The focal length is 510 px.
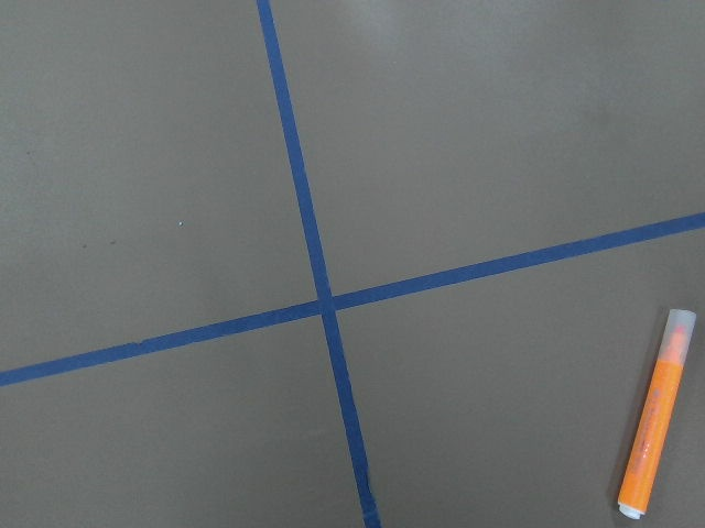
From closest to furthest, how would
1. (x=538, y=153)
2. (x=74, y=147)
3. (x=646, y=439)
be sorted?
(x=646, y=439) < (x=538, y=153) < (x=74, y=147)

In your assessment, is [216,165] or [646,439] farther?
[216,165]

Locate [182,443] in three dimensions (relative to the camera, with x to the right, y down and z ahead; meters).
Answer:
(-0.115, 0.120, 0.344)

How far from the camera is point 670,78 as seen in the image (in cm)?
37.3

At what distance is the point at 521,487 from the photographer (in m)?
0.325

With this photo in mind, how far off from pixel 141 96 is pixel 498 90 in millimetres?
273

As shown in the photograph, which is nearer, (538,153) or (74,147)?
(538,153)

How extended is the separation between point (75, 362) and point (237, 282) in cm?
12.6

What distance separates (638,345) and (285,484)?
250 mm

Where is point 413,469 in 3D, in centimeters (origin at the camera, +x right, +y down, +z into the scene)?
(4.0, 13.2, 33.2)

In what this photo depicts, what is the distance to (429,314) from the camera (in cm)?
35.1

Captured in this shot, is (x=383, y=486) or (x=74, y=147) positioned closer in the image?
(x=383, y=486)

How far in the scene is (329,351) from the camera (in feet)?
1.149

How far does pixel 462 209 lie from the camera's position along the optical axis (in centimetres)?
36.4

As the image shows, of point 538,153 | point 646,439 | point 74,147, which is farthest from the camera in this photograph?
point 74,147

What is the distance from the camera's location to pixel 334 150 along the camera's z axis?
0.379 meters

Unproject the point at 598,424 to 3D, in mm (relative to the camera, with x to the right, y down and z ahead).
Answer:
(159, 102, 330)

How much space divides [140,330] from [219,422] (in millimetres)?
87

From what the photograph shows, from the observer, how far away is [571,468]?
32.6 centimetres

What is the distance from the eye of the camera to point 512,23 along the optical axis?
1.279 ft

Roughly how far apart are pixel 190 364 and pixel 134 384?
0.041 metres

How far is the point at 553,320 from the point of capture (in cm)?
34.4

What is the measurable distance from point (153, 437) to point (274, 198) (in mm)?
185
